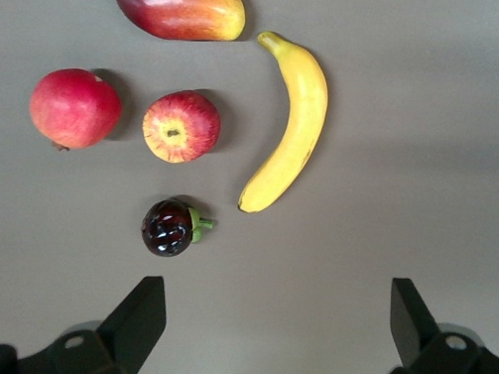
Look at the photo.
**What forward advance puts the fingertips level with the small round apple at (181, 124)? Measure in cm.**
20.3 centimetres

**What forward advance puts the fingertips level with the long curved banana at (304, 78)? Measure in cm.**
21.3 centimetres

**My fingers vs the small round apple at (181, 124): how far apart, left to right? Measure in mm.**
103 millimetres left

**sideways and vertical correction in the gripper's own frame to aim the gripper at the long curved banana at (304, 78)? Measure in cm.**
1.2 centimetres right, then 11.5 centimetres up

